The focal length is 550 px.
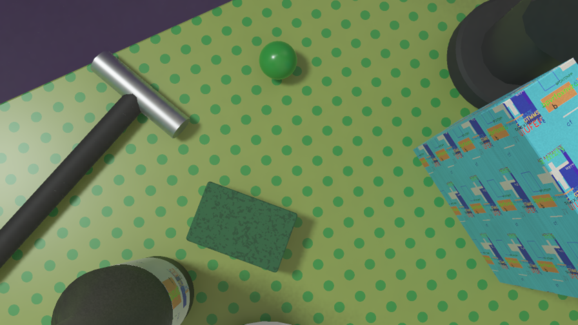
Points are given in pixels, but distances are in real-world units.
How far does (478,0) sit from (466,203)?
0.785 feet

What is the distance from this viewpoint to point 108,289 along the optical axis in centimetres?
34.9

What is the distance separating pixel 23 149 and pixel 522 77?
20.08 inches

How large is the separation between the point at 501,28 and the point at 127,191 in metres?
0.405

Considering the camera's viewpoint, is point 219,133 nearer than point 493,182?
No

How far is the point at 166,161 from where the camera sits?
57.4cm

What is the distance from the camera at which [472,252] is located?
1.911 feet

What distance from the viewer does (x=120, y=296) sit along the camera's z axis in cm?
34.8

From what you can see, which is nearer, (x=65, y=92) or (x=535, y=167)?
(x=535, y=167)

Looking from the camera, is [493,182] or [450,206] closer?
[493,182]

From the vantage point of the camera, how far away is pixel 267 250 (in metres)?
0.532

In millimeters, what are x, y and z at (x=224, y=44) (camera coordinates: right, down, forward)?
(-70, -128, 594)

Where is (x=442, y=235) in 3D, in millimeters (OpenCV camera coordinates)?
(163, 77, 583)

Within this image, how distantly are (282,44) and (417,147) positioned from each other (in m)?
0.176

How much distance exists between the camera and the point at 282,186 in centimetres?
57.8

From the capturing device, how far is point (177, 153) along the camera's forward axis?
1.889 feet

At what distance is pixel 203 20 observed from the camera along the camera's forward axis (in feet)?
1.954
